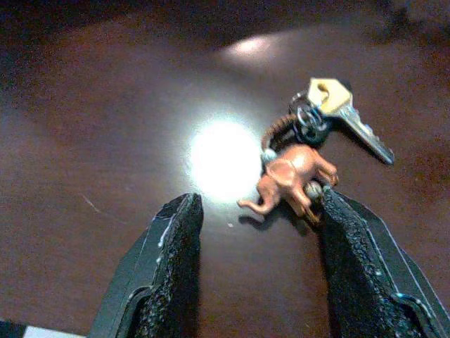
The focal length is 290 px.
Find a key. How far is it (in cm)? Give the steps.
Location: (327, 94)
Edges: (311, 79), (393, 161)
Size in pixels = sqrt((393 - 311)**2 + (161 - 79)**2) = 116 px
True size ~ 5.2 cm
Depth = focal length * true size / size in pixels = 290 * 5.2 / 116 = 13.0 cm
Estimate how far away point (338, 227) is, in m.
0.088
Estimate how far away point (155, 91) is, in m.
0.150
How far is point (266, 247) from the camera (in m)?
0.110
